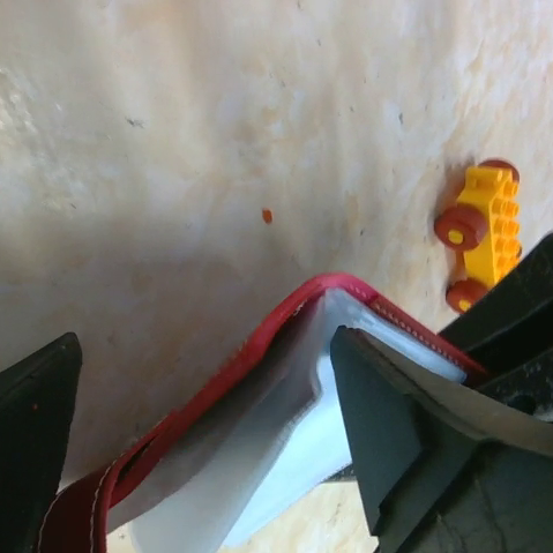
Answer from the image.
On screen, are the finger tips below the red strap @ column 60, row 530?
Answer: No
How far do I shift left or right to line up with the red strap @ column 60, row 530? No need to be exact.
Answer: Left 4 cm
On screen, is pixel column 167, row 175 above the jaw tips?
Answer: Yes
